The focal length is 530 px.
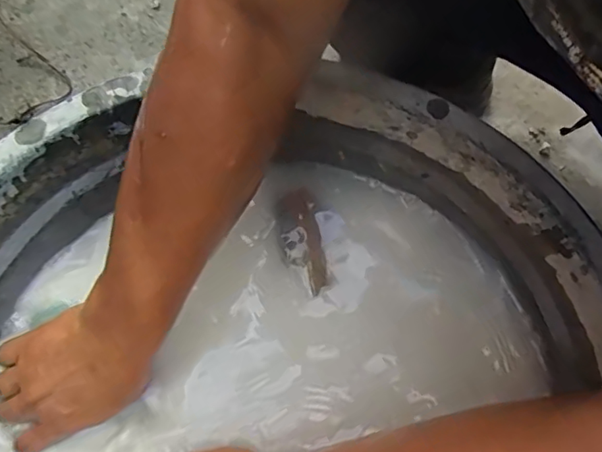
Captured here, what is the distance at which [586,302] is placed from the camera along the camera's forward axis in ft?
1.266

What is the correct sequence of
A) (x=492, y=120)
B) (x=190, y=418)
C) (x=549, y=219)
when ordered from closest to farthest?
(x=549, y=219)
(x=190, y=418)
(x=492, y=120)

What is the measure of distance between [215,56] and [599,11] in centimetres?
18.1

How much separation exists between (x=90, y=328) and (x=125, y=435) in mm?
99

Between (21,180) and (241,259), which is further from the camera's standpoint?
(241,259)

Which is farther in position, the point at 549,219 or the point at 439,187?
the point at 439,187

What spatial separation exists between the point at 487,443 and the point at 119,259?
0.251 meters

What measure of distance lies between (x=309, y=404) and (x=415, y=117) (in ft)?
0.823

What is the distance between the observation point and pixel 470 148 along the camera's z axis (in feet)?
1.320

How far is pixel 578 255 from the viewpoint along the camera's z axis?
0.379 metres

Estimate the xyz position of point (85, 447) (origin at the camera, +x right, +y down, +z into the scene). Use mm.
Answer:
(-170, 174, 414)

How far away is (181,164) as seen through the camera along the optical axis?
0.306 meters

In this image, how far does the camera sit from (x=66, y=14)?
0.703m

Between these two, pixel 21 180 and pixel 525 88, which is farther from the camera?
pixel 525 88

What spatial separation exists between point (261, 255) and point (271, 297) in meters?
0.038

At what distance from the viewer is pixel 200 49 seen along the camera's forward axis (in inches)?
10.88

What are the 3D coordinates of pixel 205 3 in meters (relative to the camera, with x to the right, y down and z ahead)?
(-0.048, -0.112, 0.265)

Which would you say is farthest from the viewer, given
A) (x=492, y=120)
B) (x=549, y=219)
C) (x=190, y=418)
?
(x=492, y=120)

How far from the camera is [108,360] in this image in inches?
14.92

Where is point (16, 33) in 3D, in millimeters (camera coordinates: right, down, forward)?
(-379, -255, 699)

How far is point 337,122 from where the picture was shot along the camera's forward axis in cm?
44.7

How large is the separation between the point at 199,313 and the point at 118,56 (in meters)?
0.407

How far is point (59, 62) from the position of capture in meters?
0.678
